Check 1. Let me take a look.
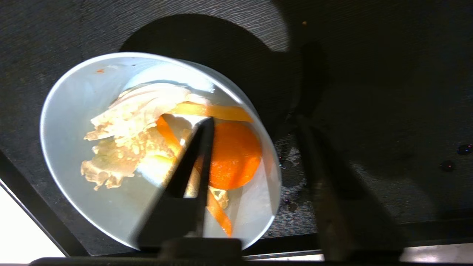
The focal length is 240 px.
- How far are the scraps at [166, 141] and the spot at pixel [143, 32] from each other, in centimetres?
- roughly 6.6 centimeters
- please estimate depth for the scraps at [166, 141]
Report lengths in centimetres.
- roughly 13.9 centimeters
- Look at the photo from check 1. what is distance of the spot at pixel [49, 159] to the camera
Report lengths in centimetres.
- roughly 11.8 centimeters
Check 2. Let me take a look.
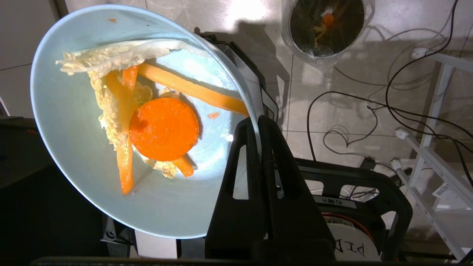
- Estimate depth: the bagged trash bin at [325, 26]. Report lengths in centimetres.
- roughly 83.5 centimeters
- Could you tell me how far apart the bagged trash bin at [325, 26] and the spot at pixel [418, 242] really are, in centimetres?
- roughly 136.5 centimeters
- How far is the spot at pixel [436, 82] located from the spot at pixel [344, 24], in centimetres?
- roughly 55.0 centimeters
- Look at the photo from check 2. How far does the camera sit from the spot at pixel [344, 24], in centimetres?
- roughly 72.6 centimeters
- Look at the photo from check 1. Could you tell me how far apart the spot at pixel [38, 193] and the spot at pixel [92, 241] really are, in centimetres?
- roughly 6.8 centimeters
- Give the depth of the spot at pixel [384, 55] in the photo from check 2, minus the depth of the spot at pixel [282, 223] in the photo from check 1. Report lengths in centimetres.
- 75.3 centimeters
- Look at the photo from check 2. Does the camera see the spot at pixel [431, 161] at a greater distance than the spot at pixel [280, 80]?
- no
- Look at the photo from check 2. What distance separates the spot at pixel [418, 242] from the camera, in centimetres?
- roughly 138.8 centimeters
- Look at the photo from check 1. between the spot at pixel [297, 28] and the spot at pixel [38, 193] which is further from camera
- the spot at pixel [38, 193]
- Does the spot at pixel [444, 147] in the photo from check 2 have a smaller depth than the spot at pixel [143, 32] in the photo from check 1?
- no
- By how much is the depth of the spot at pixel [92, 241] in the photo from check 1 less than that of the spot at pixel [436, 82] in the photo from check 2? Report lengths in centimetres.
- 72.5 centimeters
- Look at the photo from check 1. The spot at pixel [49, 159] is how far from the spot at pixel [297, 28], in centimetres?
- roughly 14.5 centimeters
